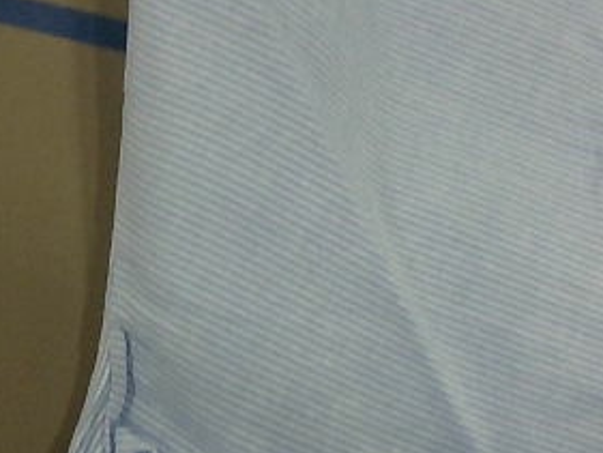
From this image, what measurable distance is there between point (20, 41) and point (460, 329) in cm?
17.2

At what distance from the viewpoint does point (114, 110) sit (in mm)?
320

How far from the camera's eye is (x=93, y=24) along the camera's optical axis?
321 millimetres

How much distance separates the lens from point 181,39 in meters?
0.305

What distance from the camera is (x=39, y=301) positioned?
1.020 feet

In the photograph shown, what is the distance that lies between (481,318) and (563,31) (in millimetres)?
102

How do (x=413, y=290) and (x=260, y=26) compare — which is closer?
(x=260, y=26)

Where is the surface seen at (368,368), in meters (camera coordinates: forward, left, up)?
(0.325, -0.021, -0.046)

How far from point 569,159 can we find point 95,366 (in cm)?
17.3

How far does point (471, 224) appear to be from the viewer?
33.9 cm

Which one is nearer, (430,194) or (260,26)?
(260,26)

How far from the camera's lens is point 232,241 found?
1.007ft

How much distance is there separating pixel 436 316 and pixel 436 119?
0.066 m

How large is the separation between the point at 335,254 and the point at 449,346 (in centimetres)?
5.0

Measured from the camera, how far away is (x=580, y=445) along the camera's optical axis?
0.339 metres

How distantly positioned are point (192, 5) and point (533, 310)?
0.150 meters

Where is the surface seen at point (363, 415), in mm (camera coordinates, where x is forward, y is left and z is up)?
(323, -20, -61)

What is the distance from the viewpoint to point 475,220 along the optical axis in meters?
0.339

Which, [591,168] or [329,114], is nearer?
[329,114]

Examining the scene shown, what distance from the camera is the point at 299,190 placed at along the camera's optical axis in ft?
1.043

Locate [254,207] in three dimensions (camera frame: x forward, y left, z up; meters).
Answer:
(0.310, 0.015, 0.006)
